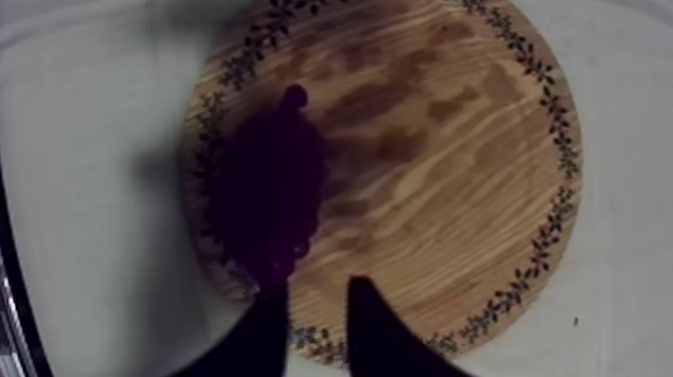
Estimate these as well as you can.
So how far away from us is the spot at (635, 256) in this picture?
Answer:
In camera coordinates, the spot at (635, 256) has a depth of 14.8 inches.
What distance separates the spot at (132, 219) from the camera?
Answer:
The range from the camera to the spot at (132, 219) is 11.8 inches.
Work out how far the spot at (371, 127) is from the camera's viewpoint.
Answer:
Judging by eye, the spot at (371, 127) is 12.8 inches from the camera.
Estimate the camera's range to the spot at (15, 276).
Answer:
Judging by eye, the spot at (15, 276) is 11.2 inches from the camera.
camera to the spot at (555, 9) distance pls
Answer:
The spot at (555, 9) is at a depth of 13.4 inches.
